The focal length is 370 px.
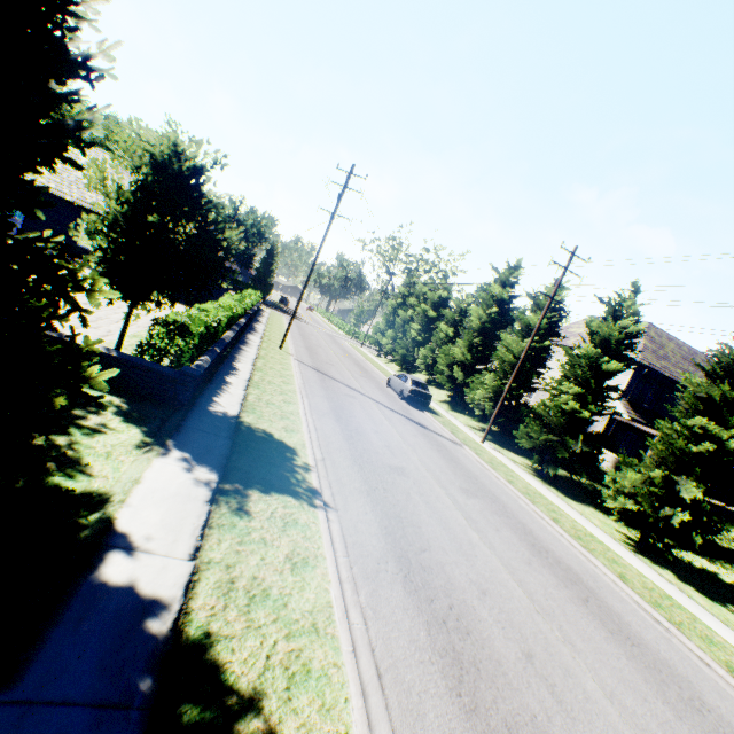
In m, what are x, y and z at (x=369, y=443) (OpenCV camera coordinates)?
(0.10, 2.70, 12.97)

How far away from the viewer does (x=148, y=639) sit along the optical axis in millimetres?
3697

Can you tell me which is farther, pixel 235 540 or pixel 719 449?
pixel 719 449

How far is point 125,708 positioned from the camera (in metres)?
3.10

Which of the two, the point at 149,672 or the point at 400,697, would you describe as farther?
the point at 400,697

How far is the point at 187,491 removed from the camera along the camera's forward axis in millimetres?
6160

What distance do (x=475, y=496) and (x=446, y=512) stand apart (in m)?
2.68

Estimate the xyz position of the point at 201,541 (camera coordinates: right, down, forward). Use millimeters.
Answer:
(-2357, 2487, 5219)

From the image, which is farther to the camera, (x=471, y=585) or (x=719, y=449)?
(x=719, y=449)

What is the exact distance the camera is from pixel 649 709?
588 centimetres

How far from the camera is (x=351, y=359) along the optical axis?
35.0 m

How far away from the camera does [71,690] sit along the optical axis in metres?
3.07

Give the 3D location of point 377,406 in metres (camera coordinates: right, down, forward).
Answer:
(0.58, 2.10, 19.45)

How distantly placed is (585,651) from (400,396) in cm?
1835

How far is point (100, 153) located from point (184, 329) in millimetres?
28260

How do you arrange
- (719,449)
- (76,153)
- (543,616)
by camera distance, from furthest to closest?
1. (76,153)
2. (719,449)
3. (543,616)

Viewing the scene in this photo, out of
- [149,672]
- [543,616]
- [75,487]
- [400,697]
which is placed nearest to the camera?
[149,672]

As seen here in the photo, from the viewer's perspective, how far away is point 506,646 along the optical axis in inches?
232

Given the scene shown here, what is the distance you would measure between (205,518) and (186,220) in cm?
808

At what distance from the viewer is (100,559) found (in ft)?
14.2

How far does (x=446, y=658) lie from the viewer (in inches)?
203

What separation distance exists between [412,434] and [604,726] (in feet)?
39.0

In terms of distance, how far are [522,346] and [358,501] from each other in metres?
18.8
